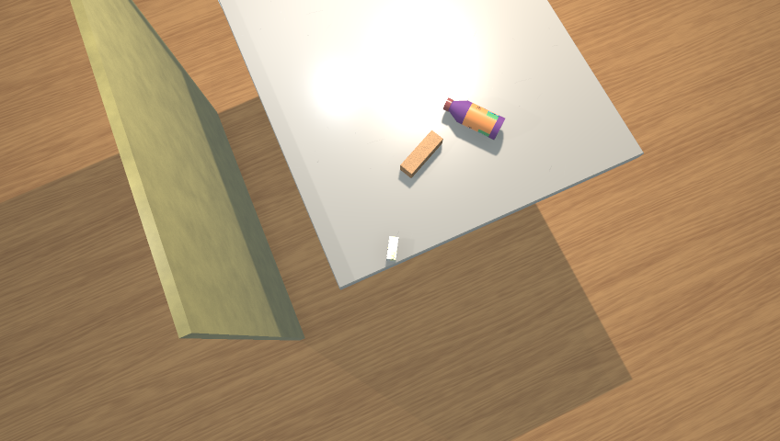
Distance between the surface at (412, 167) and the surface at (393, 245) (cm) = 18.4
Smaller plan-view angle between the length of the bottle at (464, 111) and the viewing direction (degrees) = 61
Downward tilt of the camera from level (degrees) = 75
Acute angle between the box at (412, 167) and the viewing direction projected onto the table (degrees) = 41
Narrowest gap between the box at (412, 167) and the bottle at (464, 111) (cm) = 5.6
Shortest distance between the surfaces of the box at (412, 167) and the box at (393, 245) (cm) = 14.7
